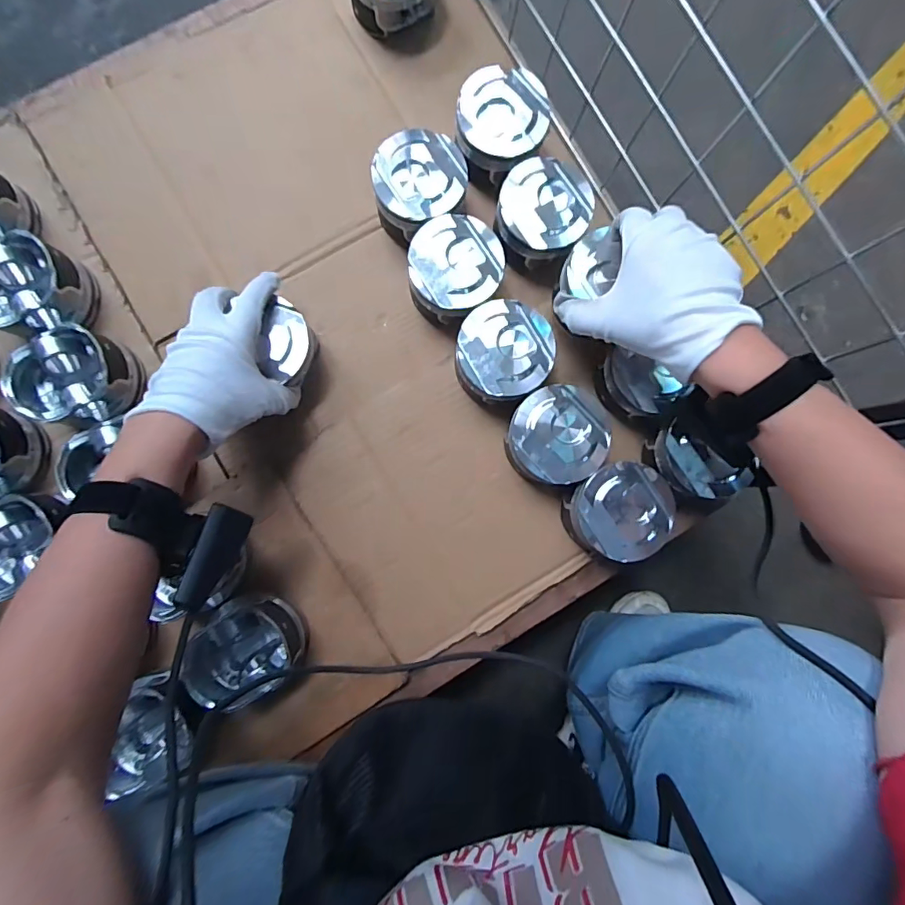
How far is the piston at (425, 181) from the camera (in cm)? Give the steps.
Opposite edges: (404, 129), (404, 248)
True size ≈ 11.2 cm
Apparent size = 248 - 129 = 119 px
Focal length ≈ 480 px
Distance from the camera = focal length × true size / apparent size = 480 × 11.2 / 119 = 45.2 cm
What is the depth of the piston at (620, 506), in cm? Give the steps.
Opposite edges: (563, 511), (676, 511)
True size ≈ 10.2 cm
Apparent size = 676 - 563 = 113 px
Distance from the camera = focal length × true size / apparent size = 480 × 10.2 / 113 = 43.3 cm
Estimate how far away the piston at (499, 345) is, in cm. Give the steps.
Opposite edges: (505, 299), (505, 404)
True size ≈ 9.6 cm
Apparent size = 404 - 299 = 105 px
Distance from the camera = focal length × true size / apparent size = 480 × 9.6 / 105 = 43.9 cm
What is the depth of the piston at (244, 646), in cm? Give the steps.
Opposite edges: (194, 702), (292, 606)
True size ≈ 11.6 cm
Apparent size = √((292 - 194)² + (702 - 606)²) = 137 px
Distance from the camera = focal length × true size / apparent size = 480 × 11.6 / 137 = 40.6 cm
